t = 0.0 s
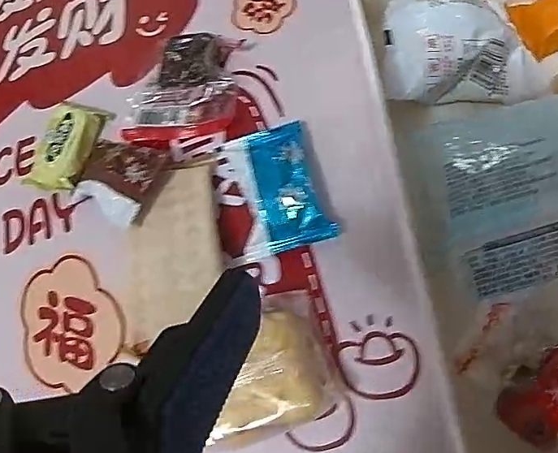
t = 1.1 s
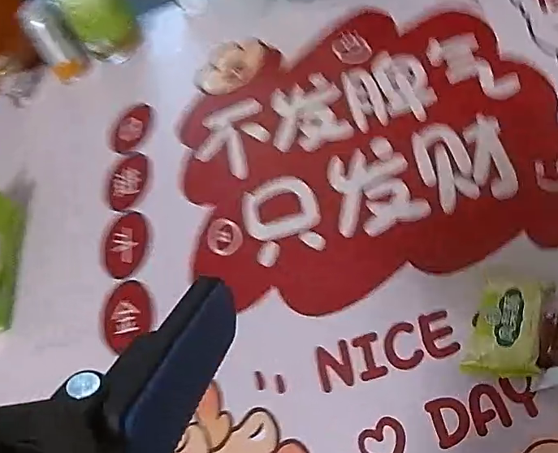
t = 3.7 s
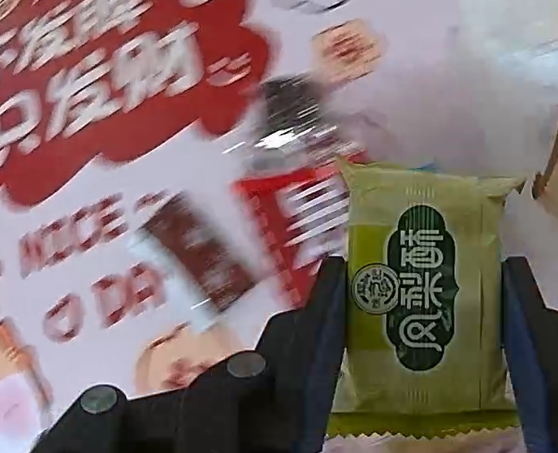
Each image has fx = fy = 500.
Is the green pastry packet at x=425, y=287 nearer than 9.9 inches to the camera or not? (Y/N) Y
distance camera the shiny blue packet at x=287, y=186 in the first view The shiny blue packet at x=287, y=186 in the first view is at a depth of 10.7 inches.
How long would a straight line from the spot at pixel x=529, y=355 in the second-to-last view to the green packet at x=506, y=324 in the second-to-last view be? The real-world distance between the spot at pixel x=529, y=355 in the second-to-last view and the green packet at x=506, y=324 in the second-to-last view is approximately 0.9 inches.
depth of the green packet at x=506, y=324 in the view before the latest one Relative to the camera, the green packet at x=506, y=324 in the view before the latest one sits at a depth of 10.7 inches.
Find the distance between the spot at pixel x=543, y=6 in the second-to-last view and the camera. The distance between the lens and the spot at pixel x=543, y=6 in the second-to-last view is 15.5 inches.
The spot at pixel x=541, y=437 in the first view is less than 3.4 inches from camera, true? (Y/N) N
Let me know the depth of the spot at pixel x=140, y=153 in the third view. The depth of the spot at pixel x=140, y=153 in the third view is 14.0 inches.
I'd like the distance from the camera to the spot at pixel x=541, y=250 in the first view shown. The estimated depth of the spot at pixel x=541, y=250 in the first view shown from the camera is 8.4 inches.
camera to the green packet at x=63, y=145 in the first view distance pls The camera is separated from the green packet at x=63, y=145 in the first view by 12.6 inches.
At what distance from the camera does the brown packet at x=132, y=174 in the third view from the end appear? The brown packet at x=132, y=174 in the third view from the end appears at a camera distance of 11.4 inches.
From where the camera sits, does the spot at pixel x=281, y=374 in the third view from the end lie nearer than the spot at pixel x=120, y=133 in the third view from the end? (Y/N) Y
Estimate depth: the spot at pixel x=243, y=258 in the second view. The spot at pixel x=243, y=258 in the second view appears at a camera distance of 14.8 inches.
